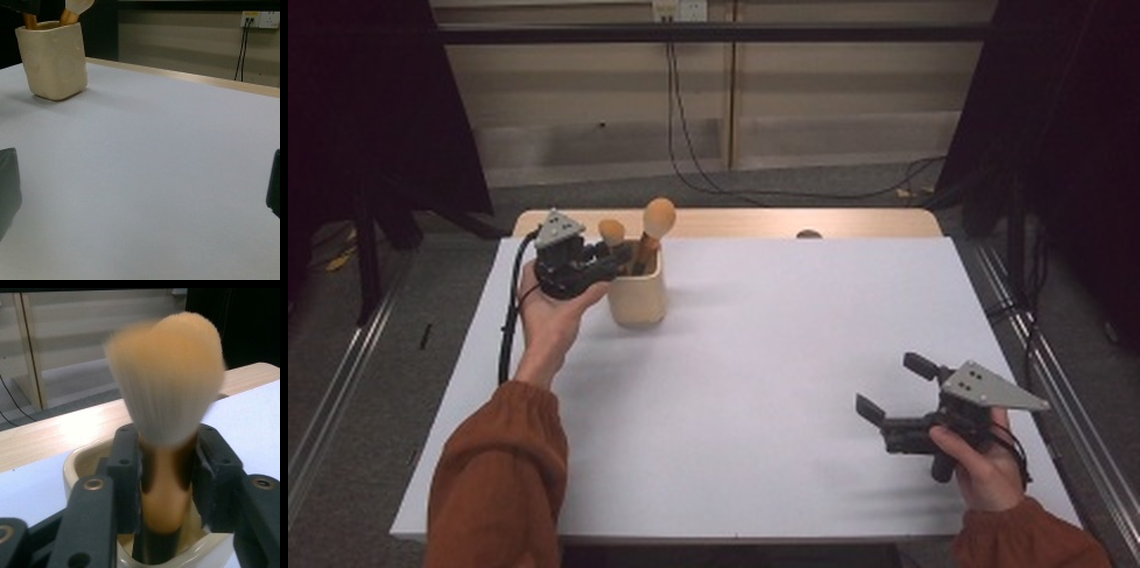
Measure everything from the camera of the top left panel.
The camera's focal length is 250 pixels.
How far are the point at [237, 18] and the cup at [53, 57] from each other?

Roughly 1262 millimeters.

The point at [160, 204] or the cup at [53, 57], farther from camera?

The cup at [53, 57].

Give the depth of the point at [9, 91] relative to the camera.

Roughly 447 millimeters.

I need the actual distance from the point at [264, 162] to the point at [253, 87], not the on-screen one.

Roughly 256 millimeters.

checking depth order, the point at [237, 18] or the point at [264, 162] nearer the camera?

The point at [264, 162].

What is the distance between the camera and the point at [34, 237]?

Roughly 184 millimeters.

Let me know the depth of the point at [253, 87].

Roughly 470 millimeters.

what is distance of the point at [28, 112] to the camera

Roughly 368 millimeters.

